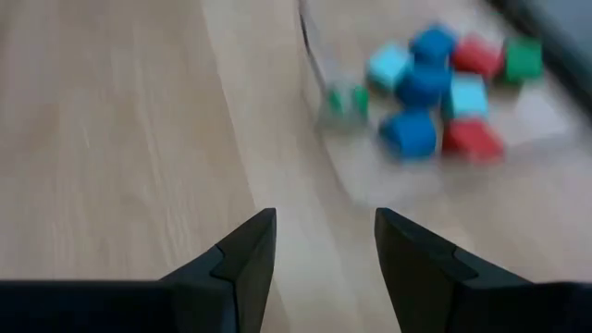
Please report the distance between the fingertips and the red block located at 477,58. Tell me briefly.
Answer:
24 cm.
from the fingertips, is the blue block located at 408,129 under 40 cm away
Answer:
Yes.
